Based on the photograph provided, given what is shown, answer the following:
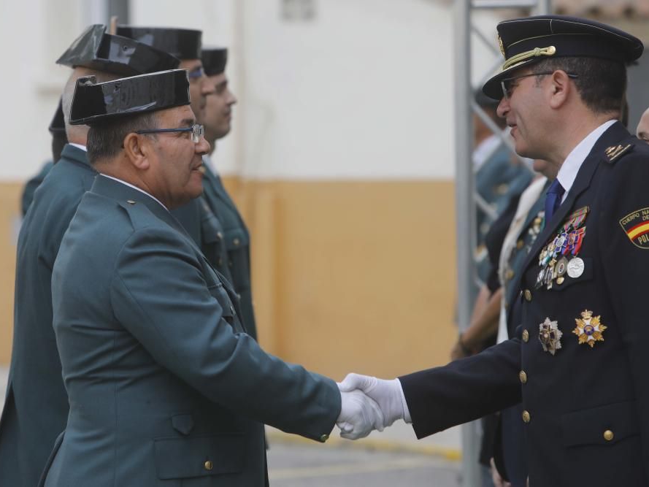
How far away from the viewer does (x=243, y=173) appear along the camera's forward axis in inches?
794

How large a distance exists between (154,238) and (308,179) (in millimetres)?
14166

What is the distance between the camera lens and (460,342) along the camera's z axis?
9.92 metres

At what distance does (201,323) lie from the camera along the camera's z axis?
5.60 meters

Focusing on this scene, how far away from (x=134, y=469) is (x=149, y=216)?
62 cm

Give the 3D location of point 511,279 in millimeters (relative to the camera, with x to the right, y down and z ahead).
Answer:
(653, 125, 8543)

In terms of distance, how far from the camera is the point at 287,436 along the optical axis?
17046mm

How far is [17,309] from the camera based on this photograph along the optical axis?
7.18m

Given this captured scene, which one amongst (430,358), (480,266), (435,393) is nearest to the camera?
(435,393)

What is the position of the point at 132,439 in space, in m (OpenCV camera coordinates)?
(-0.44, 0.45, 5.62)

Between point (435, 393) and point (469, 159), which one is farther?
point (469, 159)

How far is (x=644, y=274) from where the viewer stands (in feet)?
17.7

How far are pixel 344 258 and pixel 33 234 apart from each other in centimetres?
1240

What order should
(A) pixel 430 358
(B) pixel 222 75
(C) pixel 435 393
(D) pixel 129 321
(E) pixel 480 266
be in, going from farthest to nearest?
(A) pixel 430 358, (E) pixel 480 266, (B) pixel 222 75, (C) pixel 435 393, (D) pixel 129 321

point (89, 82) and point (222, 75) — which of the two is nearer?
point (89, 82)

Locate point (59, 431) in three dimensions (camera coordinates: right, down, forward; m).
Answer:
(-0.77, 0.55, 7.07)

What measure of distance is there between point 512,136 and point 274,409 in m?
1.22

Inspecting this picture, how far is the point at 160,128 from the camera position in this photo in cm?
600

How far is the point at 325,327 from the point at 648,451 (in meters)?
14.4

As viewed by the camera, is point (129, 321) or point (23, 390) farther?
point (23, 390)

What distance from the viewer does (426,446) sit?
53.5 ft

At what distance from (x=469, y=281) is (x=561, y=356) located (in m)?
4.83

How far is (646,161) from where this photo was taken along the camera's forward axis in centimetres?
563
